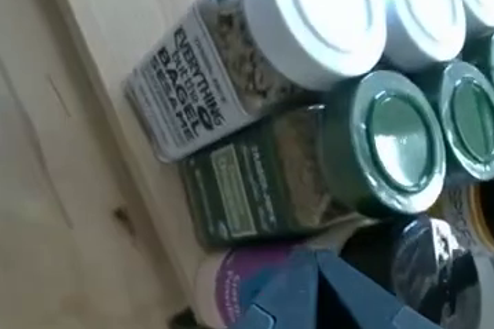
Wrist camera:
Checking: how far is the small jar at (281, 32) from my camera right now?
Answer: Approx. 11.6cm.
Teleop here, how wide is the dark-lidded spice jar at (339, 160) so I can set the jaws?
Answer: Approx. 3.8cm.
